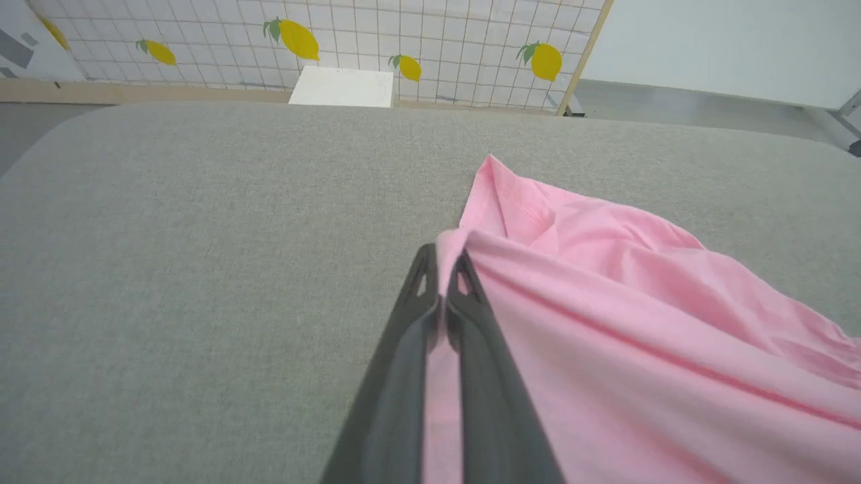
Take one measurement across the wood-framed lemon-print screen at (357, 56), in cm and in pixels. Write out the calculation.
Physical span ≈ 112.6 cm
Endpoints: (73, 56), (582, 56)
Span in pixels = 582 - 73 = 509 px
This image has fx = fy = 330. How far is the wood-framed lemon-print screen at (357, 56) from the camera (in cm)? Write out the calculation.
Distance from the camera = focal length * physical span / span in pixels = 330 * 112.6 / 509 = 73.0 cm
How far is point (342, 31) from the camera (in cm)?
68.2
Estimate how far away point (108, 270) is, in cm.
22.4
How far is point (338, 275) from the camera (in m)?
0.23
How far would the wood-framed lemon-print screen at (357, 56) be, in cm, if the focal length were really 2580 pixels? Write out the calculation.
Distance from the camera = focal length * physical span / span in pixels = 2580 * 112.6 / 509 = 570.7 cm
